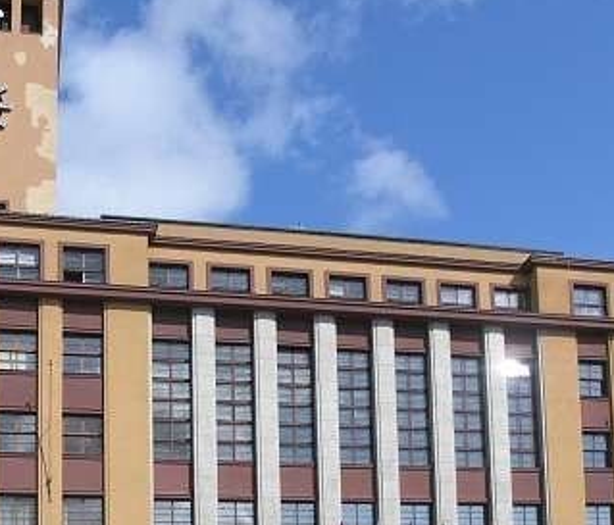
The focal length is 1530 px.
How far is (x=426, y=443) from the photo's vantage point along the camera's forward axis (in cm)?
5935

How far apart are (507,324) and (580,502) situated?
7.62 meters

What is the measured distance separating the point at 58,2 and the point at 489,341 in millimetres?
25894

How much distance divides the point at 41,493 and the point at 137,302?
7.99 metres

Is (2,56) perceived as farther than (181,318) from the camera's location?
Yes

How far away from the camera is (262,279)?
2370 inches

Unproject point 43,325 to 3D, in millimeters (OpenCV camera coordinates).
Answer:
(-9614, 2314, 55651)

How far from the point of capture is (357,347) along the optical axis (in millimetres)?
59961

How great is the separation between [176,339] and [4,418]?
284 inches

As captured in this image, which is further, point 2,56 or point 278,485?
point 2,56

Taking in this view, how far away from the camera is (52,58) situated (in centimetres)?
6990

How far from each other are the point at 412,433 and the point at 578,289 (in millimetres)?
10153

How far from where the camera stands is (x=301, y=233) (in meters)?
62.6

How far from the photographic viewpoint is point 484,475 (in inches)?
2346

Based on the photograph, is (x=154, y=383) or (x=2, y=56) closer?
(x=154, y=383)

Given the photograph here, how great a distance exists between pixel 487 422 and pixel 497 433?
0.63 m

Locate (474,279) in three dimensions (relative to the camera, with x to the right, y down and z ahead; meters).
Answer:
(6.91, 0.72, 63.40)

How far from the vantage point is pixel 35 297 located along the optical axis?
55.9 m

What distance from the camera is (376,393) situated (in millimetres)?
59084

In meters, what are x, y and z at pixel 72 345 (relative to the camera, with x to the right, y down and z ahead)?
(-8.65, 3.05, 56.20)

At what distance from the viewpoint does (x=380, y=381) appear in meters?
59.2
